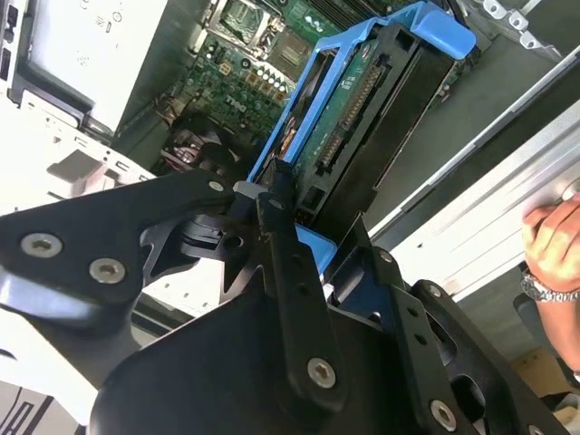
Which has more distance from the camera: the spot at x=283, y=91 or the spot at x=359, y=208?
I'd go with the spot at x=283, y=91.

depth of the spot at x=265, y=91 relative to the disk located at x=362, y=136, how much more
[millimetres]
About 288 mm.

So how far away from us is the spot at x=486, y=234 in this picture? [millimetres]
520 mm from the camera.

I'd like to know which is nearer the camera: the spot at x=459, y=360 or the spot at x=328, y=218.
The spot at x=459, y=360, by the look of it.

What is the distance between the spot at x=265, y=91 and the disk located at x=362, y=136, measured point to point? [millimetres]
~314 mm

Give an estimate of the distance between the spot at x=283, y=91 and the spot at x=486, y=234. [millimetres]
My estimate is 356 mm.

